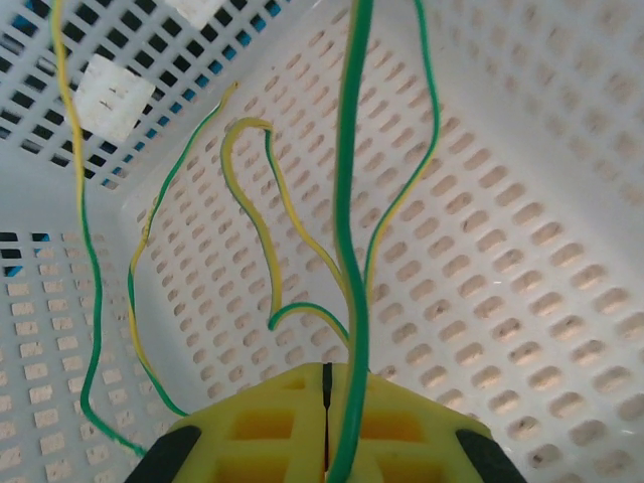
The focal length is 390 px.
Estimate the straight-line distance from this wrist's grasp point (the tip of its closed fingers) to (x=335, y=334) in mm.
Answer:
74

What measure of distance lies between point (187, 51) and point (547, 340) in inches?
8.38

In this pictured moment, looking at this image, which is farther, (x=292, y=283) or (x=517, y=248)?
(x=292, y=283)

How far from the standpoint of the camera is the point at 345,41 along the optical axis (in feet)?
0.621

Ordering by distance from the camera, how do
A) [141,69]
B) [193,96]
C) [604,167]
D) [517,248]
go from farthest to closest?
[193,96]
[141,69]
[517,248]
[604,167]

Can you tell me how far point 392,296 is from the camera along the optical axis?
0.519 ft

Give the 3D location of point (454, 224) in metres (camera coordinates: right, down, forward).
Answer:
(0.052, -0.006, 0.152)

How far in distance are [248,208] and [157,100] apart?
88 millimetres

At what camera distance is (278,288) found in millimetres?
184

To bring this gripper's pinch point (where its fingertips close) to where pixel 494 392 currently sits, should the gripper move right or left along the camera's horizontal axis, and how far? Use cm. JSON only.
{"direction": "right", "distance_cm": 5.9}

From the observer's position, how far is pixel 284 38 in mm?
208

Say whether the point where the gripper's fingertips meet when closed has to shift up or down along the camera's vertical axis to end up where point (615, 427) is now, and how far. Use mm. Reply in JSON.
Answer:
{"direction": "down", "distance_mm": 23}

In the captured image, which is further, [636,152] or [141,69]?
[141,69]

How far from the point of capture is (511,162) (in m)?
0.147

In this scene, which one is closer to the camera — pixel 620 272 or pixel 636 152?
pixel 636 152

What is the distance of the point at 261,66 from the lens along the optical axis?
212 mm

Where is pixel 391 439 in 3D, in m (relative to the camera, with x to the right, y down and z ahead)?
(0.013, 0.036, 0.070)

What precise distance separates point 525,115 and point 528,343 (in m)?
0.080

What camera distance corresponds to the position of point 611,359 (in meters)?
0.123

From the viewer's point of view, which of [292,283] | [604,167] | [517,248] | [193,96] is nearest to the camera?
[604,167]

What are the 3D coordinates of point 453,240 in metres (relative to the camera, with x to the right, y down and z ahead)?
(0.051, 0.000, 0.151)

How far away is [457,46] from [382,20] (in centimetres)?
4.6

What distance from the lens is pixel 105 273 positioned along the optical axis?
21.1 centimetres

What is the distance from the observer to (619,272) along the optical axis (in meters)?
0.126

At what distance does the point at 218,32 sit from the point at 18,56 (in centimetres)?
9.4

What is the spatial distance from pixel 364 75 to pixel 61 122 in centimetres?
16.4

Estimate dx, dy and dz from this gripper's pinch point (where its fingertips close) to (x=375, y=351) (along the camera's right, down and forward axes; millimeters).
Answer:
(20, 10, 65)
